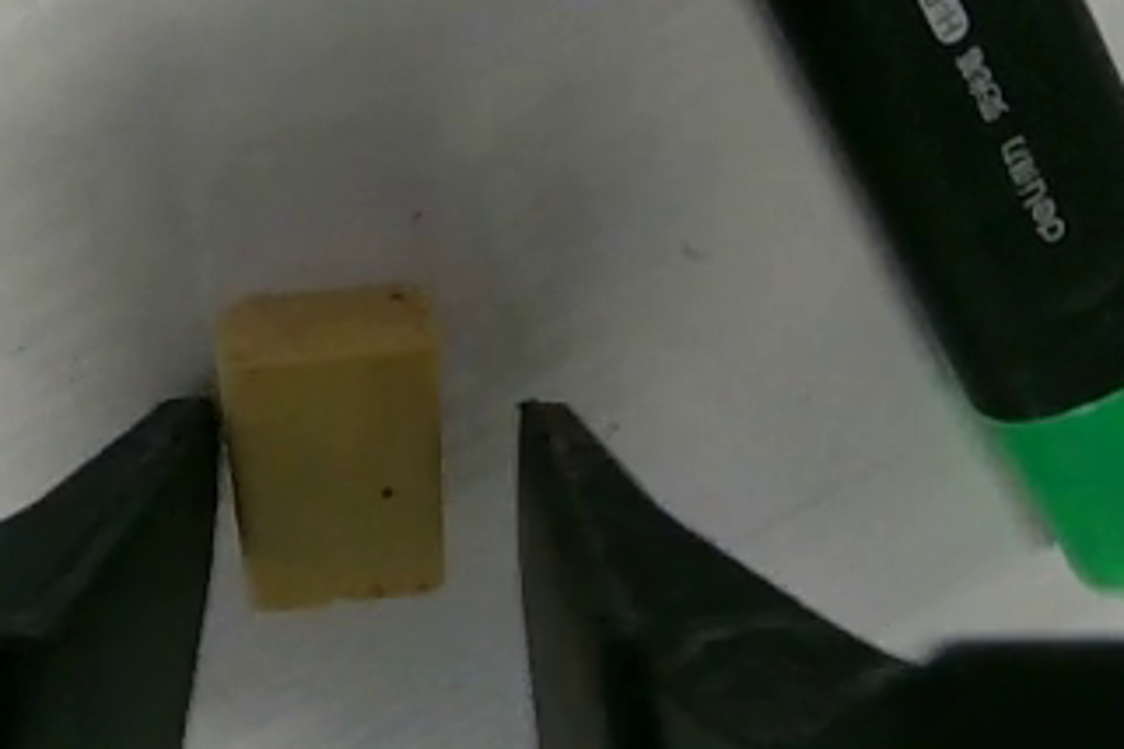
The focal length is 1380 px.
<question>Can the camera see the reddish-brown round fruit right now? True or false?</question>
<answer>false</answer>
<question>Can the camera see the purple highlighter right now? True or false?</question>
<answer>false</answer>
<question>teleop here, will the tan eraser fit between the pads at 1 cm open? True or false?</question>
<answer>false</answer>
